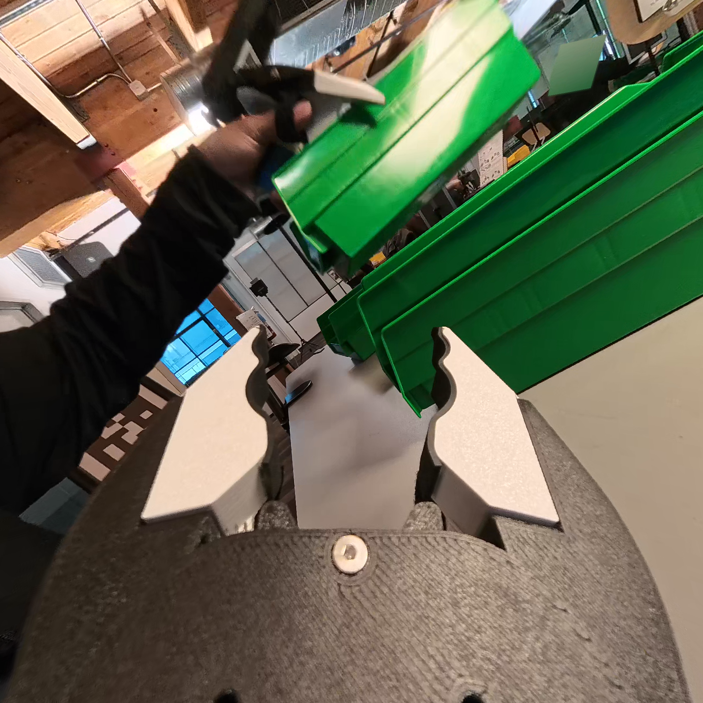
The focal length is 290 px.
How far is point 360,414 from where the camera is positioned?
0.35m

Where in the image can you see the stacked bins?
[551,285]

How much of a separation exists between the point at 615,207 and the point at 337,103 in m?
0.25

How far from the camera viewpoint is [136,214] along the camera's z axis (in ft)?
8.81

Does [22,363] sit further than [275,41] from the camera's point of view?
No

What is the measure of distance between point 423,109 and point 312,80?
0.10 metres

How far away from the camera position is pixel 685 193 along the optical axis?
16.3cm

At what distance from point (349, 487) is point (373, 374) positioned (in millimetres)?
204

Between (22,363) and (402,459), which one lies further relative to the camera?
(22,363)

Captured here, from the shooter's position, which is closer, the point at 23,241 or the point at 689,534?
the point at 689,534

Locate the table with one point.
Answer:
[608,456]

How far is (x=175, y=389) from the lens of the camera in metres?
3.92

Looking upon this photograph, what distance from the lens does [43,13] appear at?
1.92 metres

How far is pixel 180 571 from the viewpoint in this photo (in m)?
0.05

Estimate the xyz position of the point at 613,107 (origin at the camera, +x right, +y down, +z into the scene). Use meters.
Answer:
(0.197, -0.184, 0.222)

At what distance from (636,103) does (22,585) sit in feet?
1.50

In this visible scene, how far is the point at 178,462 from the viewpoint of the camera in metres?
0.07

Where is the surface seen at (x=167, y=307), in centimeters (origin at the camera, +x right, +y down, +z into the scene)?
(-21.0, -5.0, 33.7)

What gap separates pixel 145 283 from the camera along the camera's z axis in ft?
1.07
